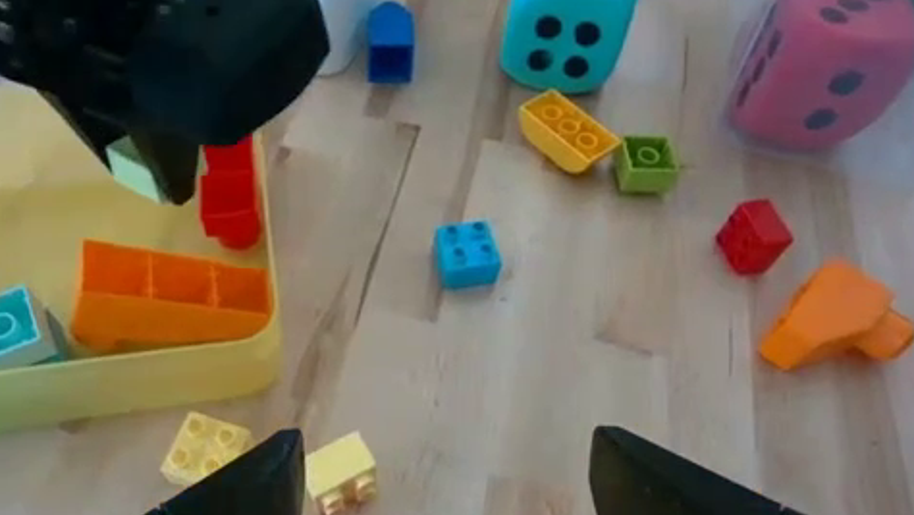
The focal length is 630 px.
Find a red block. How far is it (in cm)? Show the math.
Pixel: (752, 238)
Edge pixels: (731, 215), (775, 259)
Size in the image = √((775 - 731)² + (259 - 215)²) = 62 px
Physical size ≈ 3.6 cm
Distance from the camera = focal length × physical size / size in the image = 630 × 3.6 / 62 = 36.6 cm
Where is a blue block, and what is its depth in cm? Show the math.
Pixel: (465, 249)
Edge pixels: (435, 259), (497, 250)
Size in the image = √((497 - 435)² + (259 - 250)²) = 63 px
Physical size ≈ 3.5 cm
Distance from the camera = focal length × physical size / size in the image = 630 × 3.5 / 63 = 35.0 cm
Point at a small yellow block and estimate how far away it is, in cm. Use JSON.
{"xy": [342, 485], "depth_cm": 28.0}
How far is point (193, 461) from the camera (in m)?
0.291
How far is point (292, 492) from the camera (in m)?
0.094
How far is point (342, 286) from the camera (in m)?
0.368
